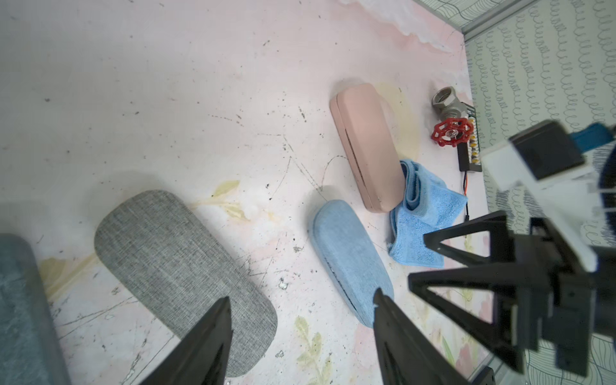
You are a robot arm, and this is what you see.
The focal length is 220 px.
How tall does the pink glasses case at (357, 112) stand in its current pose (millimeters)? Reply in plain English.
It's 30 mm tall.
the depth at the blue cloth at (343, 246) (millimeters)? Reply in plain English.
Somewhere near 234 mm.
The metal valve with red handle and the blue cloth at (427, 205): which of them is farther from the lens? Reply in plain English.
The metal valve with red handle sits farther back.
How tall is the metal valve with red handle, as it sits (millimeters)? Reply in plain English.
It's 58 mm tall.
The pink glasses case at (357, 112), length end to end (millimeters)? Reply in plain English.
Looks like 161 mm.
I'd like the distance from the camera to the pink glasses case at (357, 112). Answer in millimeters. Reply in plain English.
Roughly 280 mm from the viewpoint.
